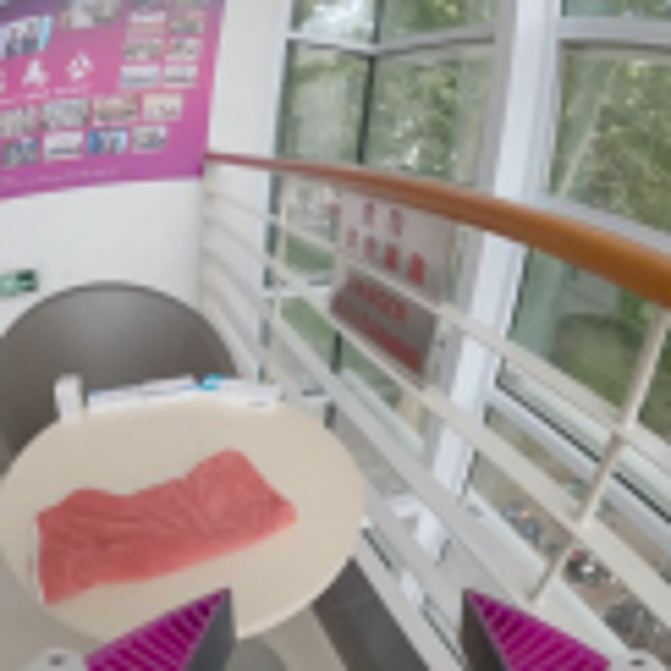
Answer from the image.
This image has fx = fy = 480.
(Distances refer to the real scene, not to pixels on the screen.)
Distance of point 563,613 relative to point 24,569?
171.3cm.
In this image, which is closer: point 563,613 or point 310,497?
Point 310,497.
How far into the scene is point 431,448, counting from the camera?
205.6cm.
